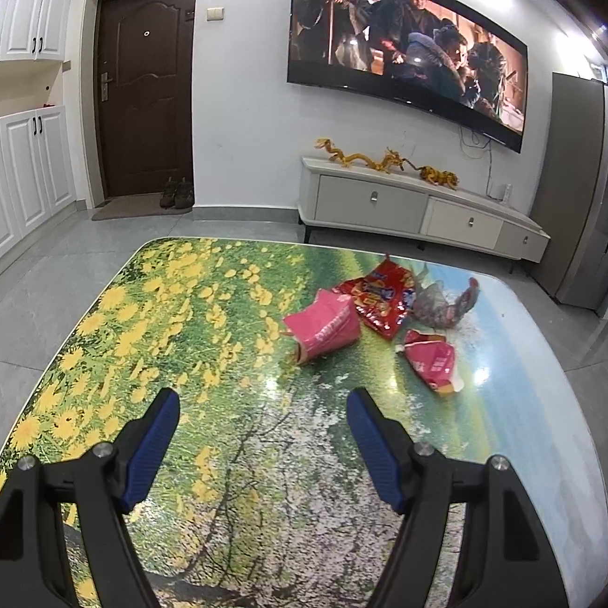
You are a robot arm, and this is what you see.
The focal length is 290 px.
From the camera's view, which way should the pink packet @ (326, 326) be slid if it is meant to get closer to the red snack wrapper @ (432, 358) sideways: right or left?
right
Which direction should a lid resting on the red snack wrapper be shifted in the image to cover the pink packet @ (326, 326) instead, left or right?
left
